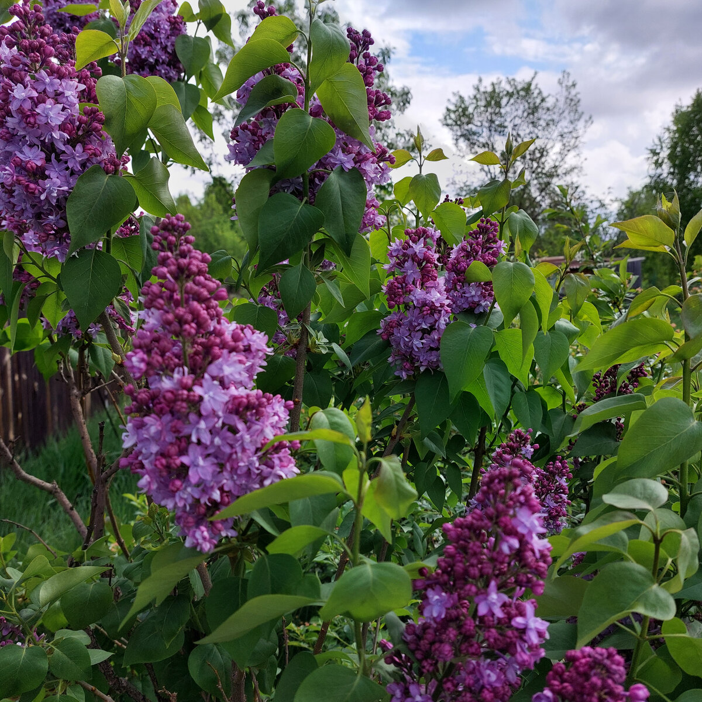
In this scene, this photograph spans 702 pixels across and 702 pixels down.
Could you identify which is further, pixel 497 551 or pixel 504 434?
pixel 504 434

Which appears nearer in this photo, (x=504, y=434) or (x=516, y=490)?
(x=516, y=490)

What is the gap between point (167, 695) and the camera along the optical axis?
133cm

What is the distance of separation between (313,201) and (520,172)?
1.84 feet

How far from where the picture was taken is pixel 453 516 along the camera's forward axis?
233 centimetres

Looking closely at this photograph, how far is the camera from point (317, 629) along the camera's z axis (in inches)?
110

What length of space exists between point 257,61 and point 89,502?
4.70m

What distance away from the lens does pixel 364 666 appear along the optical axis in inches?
32.8

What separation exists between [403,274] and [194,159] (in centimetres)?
54

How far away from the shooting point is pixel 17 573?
1.73 m

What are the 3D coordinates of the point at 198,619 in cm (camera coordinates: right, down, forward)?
(-33, 57, 124)

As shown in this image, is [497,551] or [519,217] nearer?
[497,551]

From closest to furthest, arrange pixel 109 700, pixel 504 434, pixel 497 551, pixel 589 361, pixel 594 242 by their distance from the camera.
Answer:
pixel 497 551, pixel 589 361, pixel 109 700, pixel 504 434, pixel 594 242

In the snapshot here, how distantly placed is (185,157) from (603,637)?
1.23m

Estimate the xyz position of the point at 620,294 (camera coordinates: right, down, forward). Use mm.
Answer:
(1269, -265, 2727)

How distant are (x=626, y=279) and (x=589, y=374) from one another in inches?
58.0

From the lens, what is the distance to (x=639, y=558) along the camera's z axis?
33.1 inches

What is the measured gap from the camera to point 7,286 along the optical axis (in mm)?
1298

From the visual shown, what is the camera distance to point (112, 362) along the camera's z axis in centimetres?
205

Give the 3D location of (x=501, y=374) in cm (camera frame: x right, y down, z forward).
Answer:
(36, 6, 140)

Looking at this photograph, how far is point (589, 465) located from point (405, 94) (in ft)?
64.0

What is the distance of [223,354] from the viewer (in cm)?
80

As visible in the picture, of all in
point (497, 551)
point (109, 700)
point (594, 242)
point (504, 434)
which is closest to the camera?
point (497, 551)
